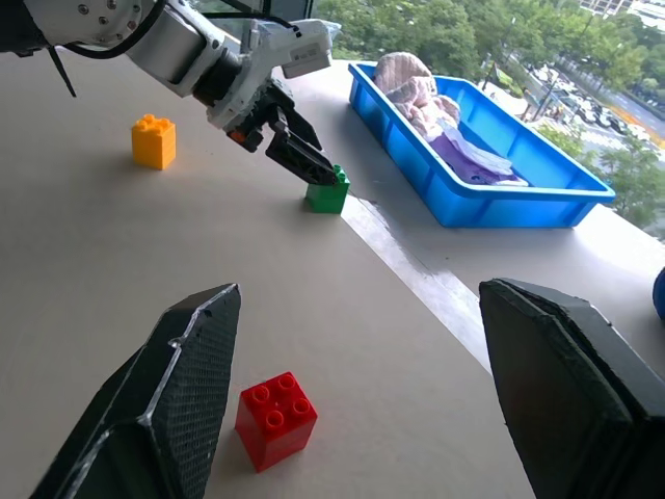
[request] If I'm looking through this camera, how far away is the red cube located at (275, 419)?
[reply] 7.9 inches
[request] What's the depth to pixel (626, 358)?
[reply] 2.5 inches
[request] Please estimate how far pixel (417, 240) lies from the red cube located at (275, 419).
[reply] 10.7 inches
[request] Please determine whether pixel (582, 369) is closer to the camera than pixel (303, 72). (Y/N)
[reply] Y
